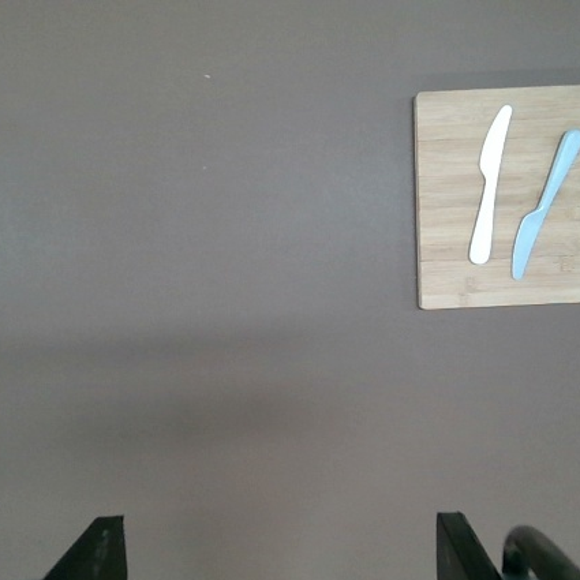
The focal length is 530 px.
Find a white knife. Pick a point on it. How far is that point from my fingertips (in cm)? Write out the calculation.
Where the fingertips would meet: at (280, 522), depth ≈ 16.4 cm
White knife: at (493, 149), depth ≈ 58.2 cm
Ahead = object depth - fingertip depth = 58.2 - 16.4 = 41.8 cm
Right of the fingertips ≈ 20.8 cm
Down from the fingertips ≈ -26.0 cm
Distance = √(ahead² + right² + down²) = √(41.8² + 20.8² + (-26.0)²) = 53.4 cm
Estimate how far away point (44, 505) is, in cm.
64.7
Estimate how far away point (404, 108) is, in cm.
58.9
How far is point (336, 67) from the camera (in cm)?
58.2
